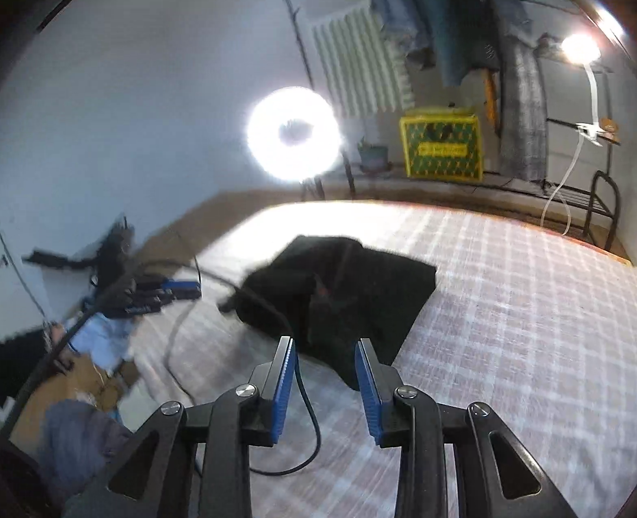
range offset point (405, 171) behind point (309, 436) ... 34.0 inches
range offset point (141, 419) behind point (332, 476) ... 4.1 inches
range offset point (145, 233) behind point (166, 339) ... 70.7 inches
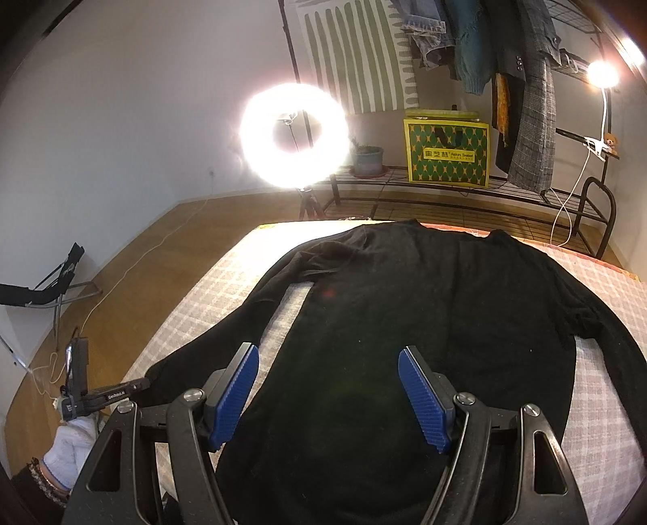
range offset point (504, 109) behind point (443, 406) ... 19.7 inches
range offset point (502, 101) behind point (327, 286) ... 4.9 inches
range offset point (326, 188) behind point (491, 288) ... 44.4 inches
